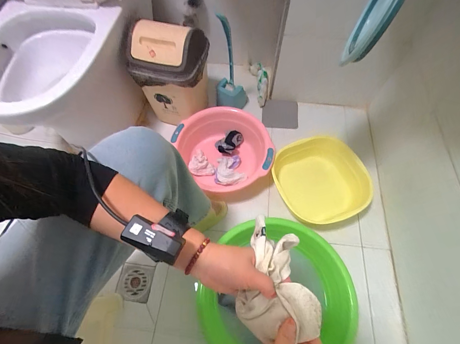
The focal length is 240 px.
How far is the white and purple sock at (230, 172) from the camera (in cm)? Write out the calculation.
Endpoints: (214, 175), (246, 175)
Physical span ~ 11.3 cm
Span in the image = 246 - 214 = 32 px
Depth = focal length * physical span / span in the image = 240 * 11.3 / 32 = 84.8 cm
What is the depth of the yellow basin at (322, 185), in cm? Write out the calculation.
Endpoints: (273, 180), (372, 180)
Physical span ~ 33.1 cm
Span in the image = 372 - 273 = 99 px
Depth = focal length * physical span / span in the image = 240 * 33.1 / 99 = 80.2 cm
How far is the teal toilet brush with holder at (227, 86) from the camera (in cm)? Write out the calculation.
Endpoints: (224, 15), (224, 106)
Physical span ~ 32.6 cm
Span in the image = 106 - 15 = 91 px
Depth = focal length * physical span / span in the image = 240 * 32.6 / 91 = 86.0 cm
